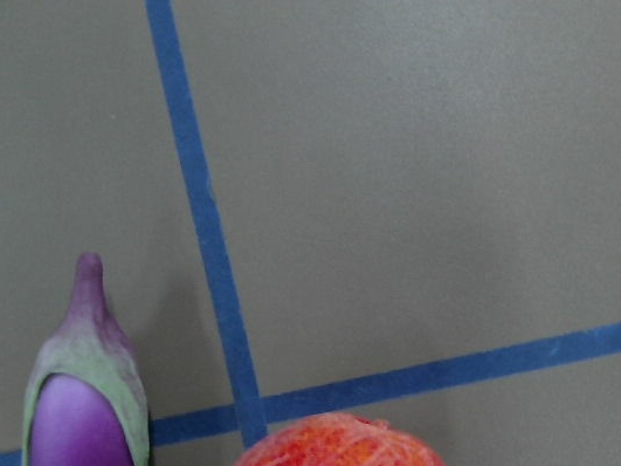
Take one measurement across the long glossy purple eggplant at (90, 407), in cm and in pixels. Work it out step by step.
Real size ≈ 3.8 cm
Edges: (25, 407), (146, 407)
Apparent size = 146 - 25 = 121 px
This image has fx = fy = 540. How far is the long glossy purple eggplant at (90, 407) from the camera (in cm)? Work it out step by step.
Depth = focal length * real size / apparent size = 540 * 3.8 / 121 = 17.0 cm
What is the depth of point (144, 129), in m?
0.21
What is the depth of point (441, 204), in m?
0.20
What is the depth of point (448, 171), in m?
0.20
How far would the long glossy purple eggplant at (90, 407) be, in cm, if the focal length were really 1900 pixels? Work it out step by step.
Depth = focal length * real size / apparent size = 1900 * 3.8 / 121 = 59.7 cm
